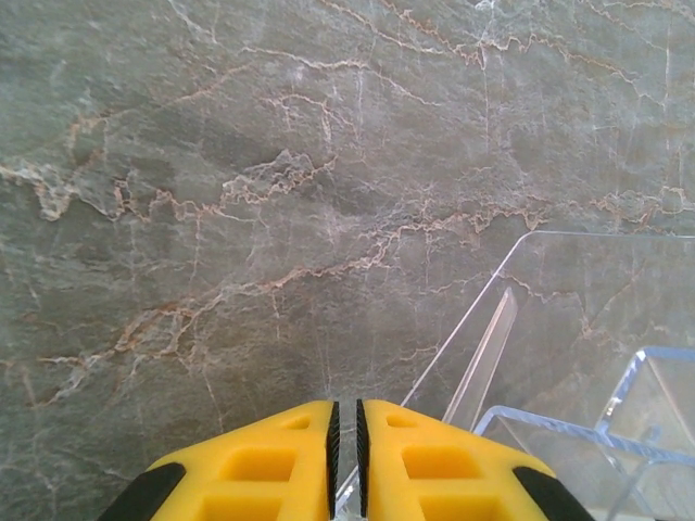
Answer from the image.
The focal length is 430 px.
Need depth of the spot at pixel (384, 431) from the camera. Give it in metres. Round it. Estimated at 0.07 m.
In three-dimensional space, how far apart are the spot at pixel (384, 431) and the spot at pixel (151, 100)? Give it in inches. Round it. Somewhere around 3 in.
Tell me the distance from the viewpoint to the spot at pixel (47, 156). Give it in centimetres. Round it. 7 cm, roughly.
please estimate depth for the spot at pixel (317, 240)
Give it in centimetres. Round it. The camera is 10 cm from the spot at pixel (317, 240).
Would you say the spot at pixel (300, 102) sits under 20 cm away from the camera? Yes.
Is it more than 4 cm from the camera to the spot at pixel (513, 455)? Yes.
